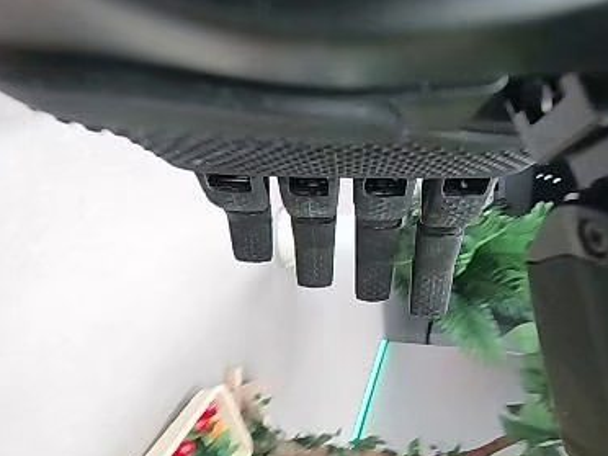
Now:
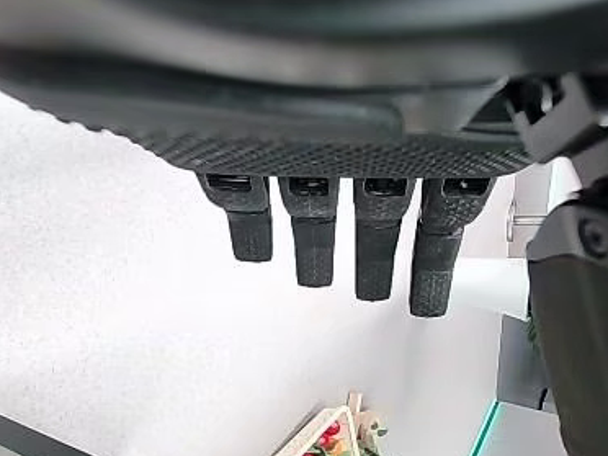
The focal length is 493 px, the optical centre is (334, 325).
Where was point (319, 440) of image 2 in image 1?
[197, 425]
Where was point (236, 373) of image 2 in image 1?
[90, 375]
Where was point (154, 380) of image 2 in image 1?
out of view
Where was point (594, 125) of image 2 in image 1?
on the gripper
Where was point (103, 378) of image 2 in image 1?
out of view
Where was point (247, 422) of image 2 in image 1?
[115, 422]
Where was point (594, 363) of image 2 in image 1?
on the gripper
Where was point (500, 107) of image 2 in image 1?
on the gripper
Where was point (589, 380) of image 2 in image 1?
on the gripper
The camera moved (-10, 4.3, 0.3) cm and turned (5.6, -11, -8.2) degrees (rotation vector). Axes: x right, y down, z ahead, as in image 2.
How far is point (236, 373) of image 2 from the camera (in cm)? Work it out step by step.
Same point in image 1: (90, 375)
Lens distortion: small
Corrected for the turn = (90, 375) rotated by (-5.6, 11, 8.2) degrees = (189, 392)
Disparity in x = 189 - 236 = -47 px
Pixels from centre = 189 - 334 = -145 px
Depth = (focal length * move right - pixels from centre * move ahead) / disparity = (493 * (-10) - (-145) * 0.3) / (-47) = (-4930 - (-43.5)) / (-47) = -4886.5 / (-47) = 104.0 cm
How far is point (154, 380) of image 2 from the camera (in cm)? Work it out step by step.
Same point in image 1: out of view, so can't triangulate
Depth by eye ≈ 88.0 cm
